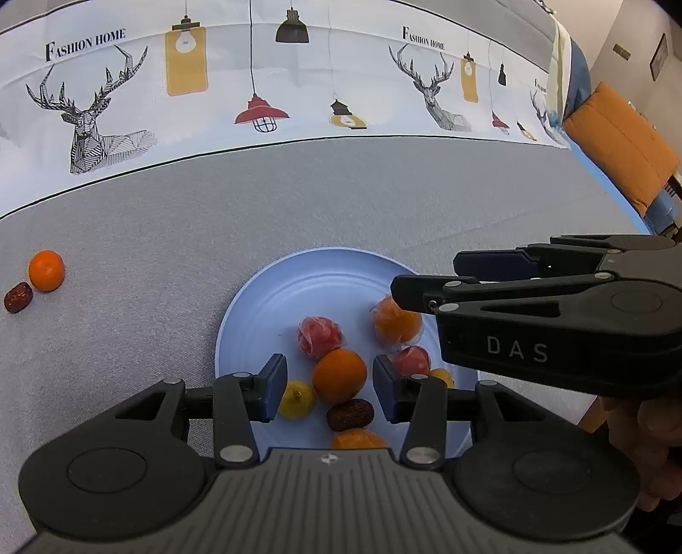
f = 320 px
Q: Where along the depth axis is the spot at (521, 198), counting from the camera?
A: 18.6 inches
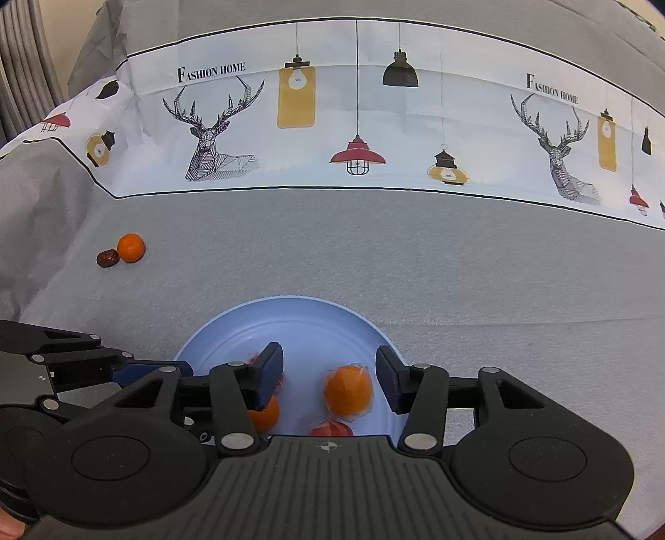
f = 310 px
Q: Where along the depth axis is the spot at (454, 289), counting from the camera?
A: 12.0 inches
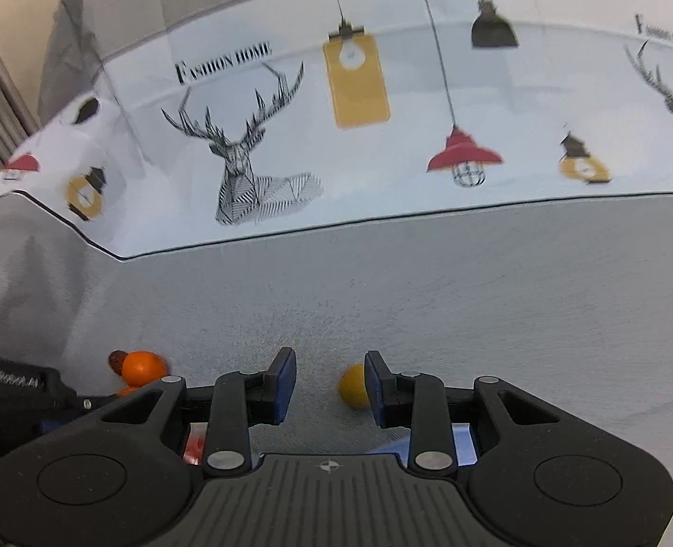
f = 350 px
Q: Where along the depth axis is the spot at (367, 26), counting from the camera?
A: 12.9 inches
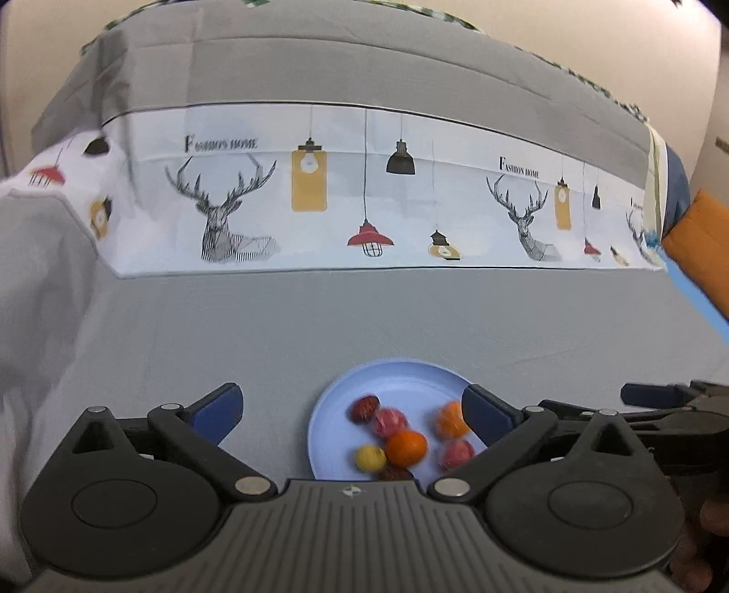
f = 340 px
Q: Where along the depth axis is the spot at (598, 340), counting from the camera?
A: 18.6 inches
